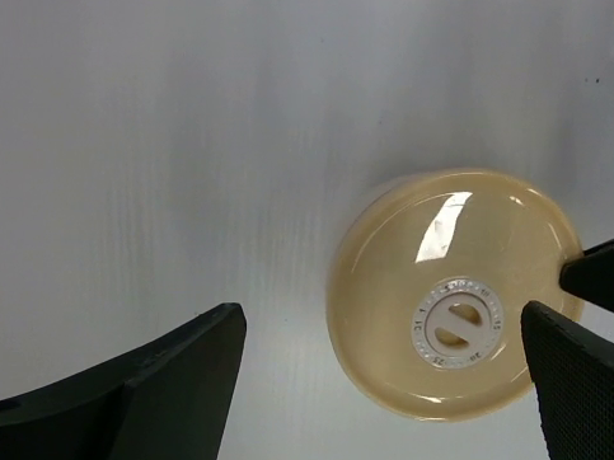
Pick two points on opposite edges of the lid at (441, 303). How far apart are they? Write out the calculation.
True size: about 11.3 cm
Edges: (375, 400), (526, 183)
Size in the image = sqrt((526 - 375)^2 + (400 - 183)^2) = 264 px
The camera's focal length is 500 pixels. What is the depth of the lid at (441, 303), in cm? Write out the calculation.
Depth = focal length * true size / size in the image = 500 * 11.3 / 264 = 21.4 cm
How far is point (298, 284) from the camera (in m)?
0.276
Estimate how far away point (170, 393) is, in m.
0.101
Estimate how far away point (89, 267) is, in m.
0.259
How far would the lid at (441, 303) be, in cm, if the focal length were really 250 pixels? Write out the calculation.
Depth = focal length * true size / size in the image = 250 * 11.3 / 264 = 10.7 cm
